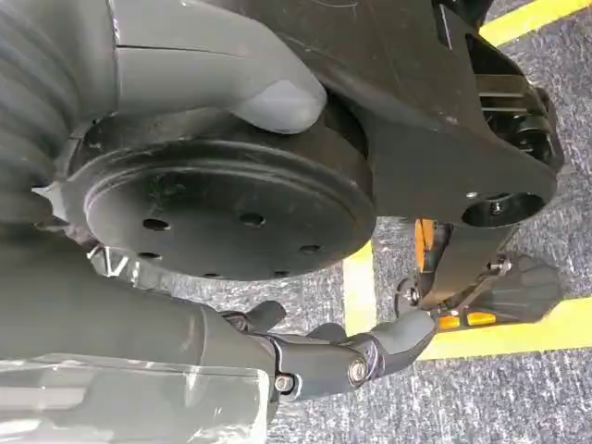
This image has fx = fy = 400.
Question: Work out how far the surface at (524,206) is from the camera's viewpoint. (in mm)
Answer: Around 243mm

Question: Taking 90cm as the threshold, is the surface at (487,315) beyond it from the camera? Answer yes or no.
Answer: No

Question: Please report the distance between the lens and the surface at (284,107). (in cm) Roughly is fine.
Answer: Around 10cm

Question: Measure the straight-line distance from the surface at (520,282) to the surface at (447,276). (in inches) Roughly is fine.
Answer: Around 9in

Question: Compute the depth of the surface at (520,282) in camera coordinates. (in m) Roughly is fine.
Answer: Around 0.54m

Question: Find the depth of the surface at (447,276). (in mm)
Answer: Around 392mm

